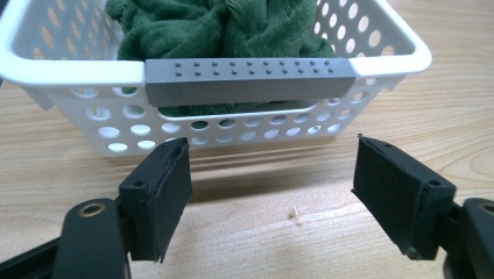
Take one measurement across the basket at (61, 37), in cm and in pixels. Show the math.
True size: about 15.5 cm
Edges: (5, 78), (402, 78)
Apparent size = 402 - 5 = 397 px
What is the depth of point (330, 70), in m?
0.100
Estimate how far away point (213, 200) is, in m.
0.141
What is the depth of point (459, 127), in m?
0.203
